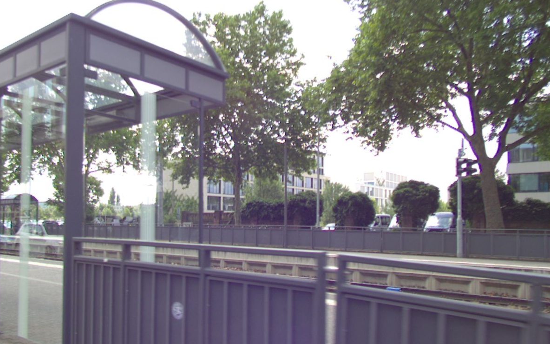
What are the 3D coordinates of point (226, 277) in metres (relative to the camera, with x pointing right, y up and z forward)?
(-1.57, -3.29, 14.70)

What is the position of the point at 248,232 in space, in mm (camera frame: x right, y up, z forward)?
(-2381, -5223, 40809)

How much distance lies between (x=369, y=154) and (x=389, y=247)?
12217 millimetres

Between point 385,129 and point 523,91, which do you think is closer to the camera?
point 523,91

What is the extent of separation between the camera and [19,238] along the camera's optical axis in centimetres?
364

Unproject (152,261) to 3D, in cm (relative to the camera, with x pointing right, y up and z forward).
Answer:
(-497, -352, 1813)

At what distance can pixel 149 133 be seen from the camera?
12.9 ft

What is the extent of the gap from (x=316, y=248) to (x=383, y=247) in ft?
9.11

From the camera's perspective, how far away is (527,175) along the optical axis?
62806 millimetres

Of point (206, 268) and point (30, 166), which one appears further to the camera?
point (206, 268)

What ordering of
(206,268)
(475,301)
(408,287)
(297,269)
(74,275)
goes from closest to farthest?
(74,275) < (475,301) < (408,287) < (297,269) < (206,268)

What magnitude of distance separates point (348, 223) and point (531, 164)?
1416 inches

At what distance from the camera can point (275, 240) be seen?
20.1 metres

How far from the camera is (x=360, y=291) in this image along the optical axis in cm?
1223

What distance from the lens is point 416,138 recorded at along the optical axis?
33591mm

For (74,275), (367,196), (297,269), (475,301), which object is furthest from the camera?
(367,196)

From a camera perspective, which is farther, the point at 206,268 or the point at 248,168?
the point at 248,168

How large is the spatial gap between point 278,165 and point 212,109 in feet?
82.7

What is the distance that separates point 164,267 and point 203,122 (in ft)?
42.9

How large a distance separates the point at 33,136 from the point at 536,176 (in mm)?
67909

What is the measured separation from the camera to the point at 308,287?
12.8m

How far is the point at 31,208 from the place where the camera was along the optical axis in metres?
3.59

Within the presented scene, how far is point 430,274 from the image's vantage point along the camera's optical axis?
12.3 meters
